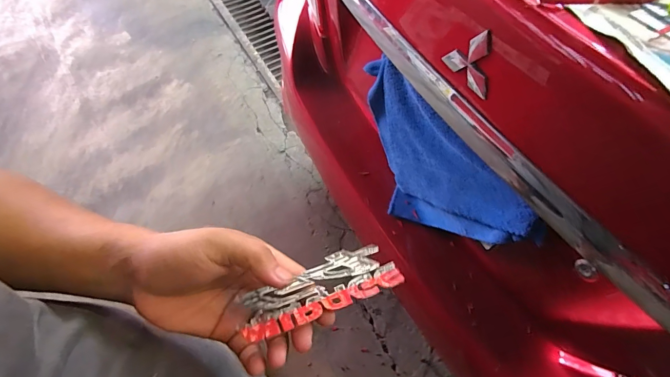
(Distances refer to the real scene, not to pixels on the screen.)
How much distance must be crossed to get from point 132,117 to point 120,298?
1754mm

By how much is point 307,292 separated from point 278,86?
1.830m

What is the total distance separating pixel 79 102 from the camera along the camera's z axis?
1879mm

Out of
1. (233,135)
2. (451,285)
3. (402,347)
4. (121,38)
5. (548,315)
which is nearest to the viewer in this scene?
(548,315)

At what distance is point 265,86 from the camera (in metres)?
1.968

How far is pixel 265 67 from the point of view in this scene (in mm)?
2057

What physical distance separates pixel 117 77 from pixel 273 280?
2.149 metres

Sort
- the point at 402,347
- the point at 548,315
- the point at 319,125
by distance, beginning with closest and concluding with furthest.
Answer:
the point at 548,315 → the point at 319,125 → the point at 402,347

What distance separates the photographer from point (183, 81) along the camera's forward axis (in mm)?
1938

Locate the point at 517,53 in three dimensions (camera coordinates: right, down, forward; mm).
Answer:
(255, -192, 537)

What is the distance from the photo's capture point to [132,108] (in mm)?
1812

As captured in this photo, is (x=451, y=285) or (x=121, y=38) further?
(x=121, y=38)

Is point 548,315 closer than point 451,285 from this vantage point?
Yes

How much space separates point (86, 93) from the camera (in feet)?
6.198

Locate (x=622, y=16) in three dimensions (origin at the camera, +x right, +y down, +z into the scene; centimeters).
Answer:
(31.8, -19.3, 42.9)

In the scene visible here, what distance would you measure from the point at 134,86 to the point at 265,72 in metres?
0.695

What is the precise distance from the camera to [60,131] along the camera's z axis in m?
1.778

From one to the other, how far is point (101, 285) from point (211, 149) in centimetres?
148.1

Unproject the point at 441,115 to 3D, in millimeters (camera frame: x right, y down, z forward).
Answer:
(178, -124, 641)

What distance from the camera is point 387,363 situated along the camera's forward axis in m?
1.291

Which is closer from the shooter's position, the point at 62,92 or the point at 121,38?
the point at 62,92

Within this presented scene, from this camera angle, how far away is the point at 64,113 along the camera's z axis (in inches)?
73.37

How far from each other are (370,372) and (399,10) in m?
1.319
